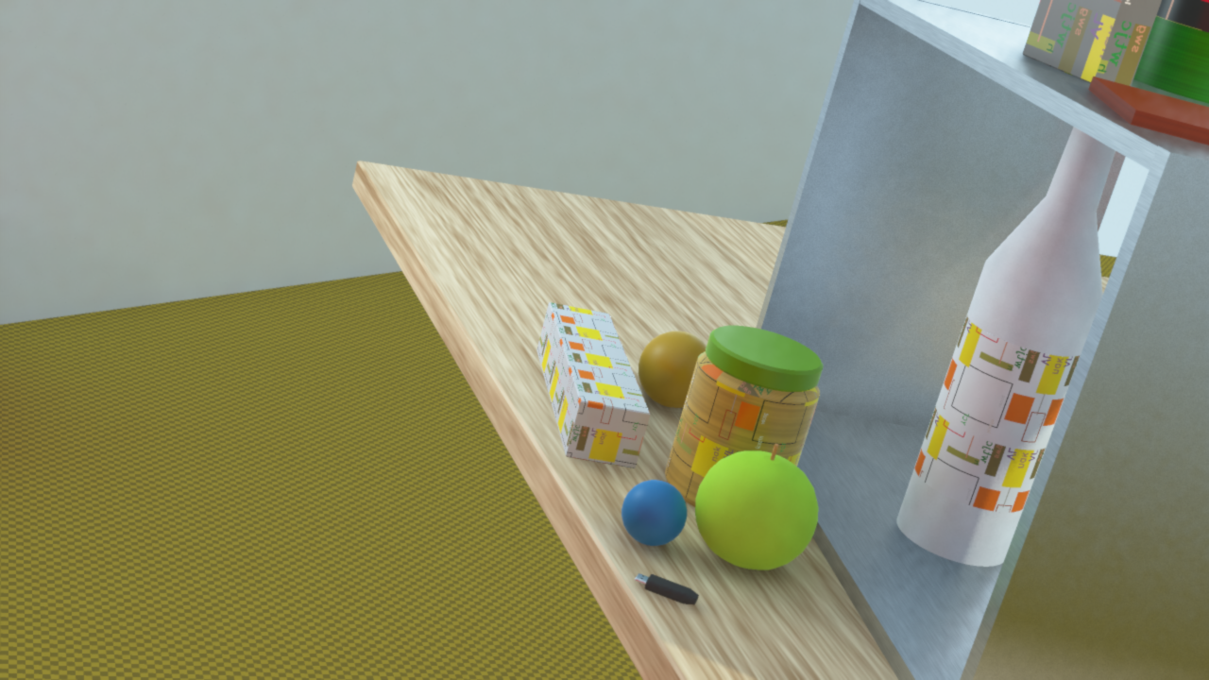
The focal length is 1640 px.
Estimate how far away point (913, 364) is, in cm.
126.2
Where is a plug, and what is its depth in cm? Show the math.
Pixel: (668, 588)
Endpoints: (636, 577), (696, 599)
Span in pixels = sqrt((696 - 636)^2 + (599 - 577)^2) = 64 px
Actual span ≈ 3.7 cm
Depth = focal length * actual span / span in pixels = 1640 * 3.7 / 64 = 94.8 cm
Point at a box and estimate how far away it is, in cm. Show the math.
Pixel: (591, 386)
Endpoints: (550, 396), (633, 373)
Span in pixels = sqrt((633 - 550)^2 + (396 - 373)^2) = 86 px
Actual span ≈ 6.2 cm
Depth = focal length * actual span / span in pixels = 1640 * 6.2 / 86 = 118.2 cm
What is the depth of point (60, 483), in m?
2.819
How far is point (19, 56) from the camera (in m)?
3.157
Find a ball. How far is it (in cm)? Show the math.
Pixel: (654, 513)
Endpoints: (631, 489), (677, 536)
Span in pixels = sqrt((677 - 631)^2 + (536 - 489)^2) = 66 px
Actual span ≈ 3.9 cm
Depth = focal length * actual span / span in pixels = 1640 * 3.9 / 66 = 96.9 cm
